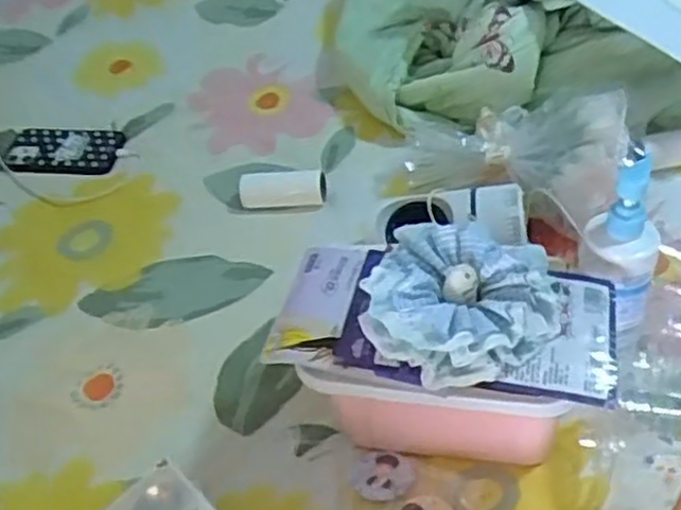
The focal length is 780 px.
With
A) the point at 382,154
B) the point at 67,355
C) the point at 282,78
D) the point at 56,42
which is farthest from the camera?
the point at 56,42

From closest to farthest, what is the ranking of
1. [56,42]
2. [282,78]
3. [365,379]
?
[365,379], [282,78], [56,42]

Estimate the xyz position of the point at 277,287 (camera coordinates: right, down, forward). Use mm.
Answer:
(-71, 37, 890)

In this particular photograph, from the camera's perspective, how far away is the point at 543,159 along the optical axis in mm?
833

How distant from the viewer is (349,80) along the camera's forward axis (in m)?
1.104

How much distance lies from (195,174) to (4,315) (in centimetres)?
28.5

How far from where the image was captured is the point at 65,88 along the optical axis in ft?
3.886

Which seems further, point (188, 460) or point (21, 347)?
point (21, 347)

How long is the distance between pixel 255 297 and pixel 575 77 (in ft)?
1.495

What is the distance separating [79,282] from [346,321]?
1.431 feet

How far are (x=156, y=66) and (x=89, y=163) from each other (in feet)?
0.792

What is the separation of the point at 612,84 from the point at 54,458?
0.711 metres

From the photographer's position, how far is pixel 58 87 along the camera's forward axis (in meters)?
1.184

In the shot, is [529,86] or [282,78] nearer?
[529,86]

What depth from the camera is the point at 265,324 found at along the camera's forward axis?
843 mm

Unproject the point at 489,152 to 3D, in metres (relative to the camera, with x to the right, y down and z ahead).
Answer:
(0.172, -0.119, 0.892)

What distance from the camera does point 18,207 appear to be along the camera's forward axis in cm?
105.9

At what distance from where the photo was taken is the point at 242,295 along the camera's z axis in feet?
2.912

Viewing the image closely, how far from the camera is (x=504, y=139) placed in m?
0.903

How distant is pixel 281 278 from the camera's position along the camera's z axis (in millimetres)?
896

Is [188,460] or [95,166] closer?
[188,460]

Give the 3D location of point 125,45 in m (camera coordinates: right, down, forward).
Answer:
(-0.348, -0.342, 1.282)

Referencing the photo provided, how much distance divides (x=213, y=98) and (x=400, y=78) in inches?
11.51
